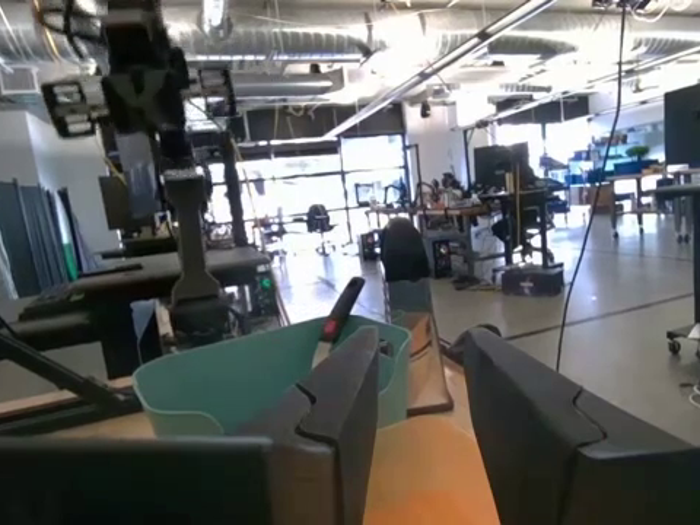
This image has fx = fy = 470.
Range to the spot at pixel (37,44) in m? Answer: 3.72 m.
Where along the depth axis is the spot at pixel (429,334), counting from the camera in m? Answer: 0.59 m.
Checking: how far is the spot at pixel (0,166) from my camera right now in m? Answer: 5.08 m.
